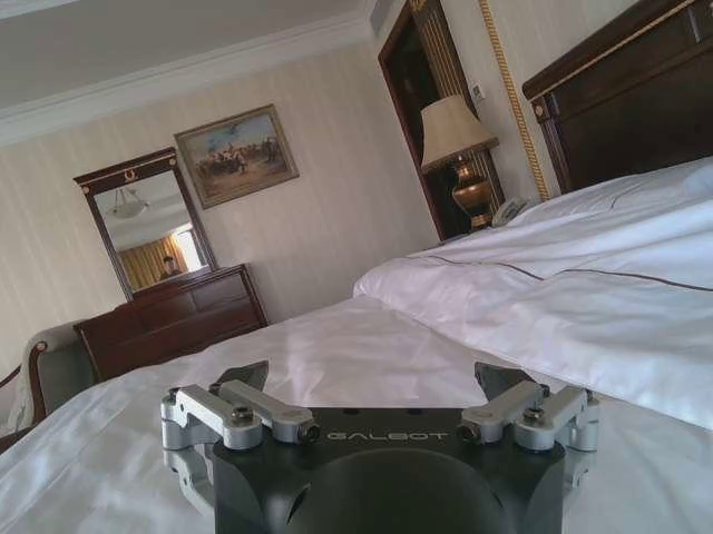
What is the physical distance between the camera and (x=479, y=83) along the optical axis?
237.7 cm

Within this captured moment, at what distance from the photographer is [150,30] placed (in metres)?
2.816

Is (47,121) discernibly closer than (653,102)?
No

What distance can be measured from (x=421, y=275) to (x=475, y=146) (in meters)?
1.438

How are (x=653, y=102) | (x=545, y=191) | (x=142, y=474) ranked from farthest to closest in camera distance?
(x=545, y=191) > (x=653, y=102) > (x=142, y=474)

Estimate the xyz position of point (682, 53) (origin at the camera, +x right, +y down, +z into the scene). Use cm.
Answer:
(95.3, -62.6, 126.0)

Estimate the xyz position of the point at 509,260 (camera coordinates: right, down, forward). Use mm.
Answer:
(300, -17, 836)

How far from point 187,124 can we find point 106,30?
834 mm

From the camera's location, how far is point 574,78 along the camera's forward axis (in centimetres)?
167.3

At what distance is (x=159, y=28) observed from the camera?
283.8 cm

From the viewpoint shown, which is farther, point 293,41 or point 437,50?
point 293,41

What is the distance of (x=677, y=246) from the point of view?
0.508 metres

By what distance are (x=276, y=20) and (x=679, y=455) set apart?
3658 mm

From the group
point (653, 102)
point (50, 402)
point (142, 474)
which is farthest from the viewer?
point (50, 402)

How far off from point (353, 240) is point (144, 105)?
1.929 meters

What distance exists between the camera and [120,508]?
50.8 centimetres

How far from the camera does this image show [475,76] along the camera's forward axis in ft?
7.831

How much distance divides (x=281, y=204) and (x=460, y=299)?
2.886 meters

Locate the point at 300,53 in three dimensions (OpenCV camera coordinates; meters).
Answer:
(-0.424, -1.751, 3.519)

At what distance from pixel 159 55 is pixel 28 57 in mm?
805

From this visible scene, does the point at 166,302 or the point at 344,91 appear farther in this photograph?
the point at 344,91

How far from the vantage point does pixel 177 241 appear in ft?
11.008

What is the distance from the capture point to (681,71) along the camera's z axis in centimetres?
128.0
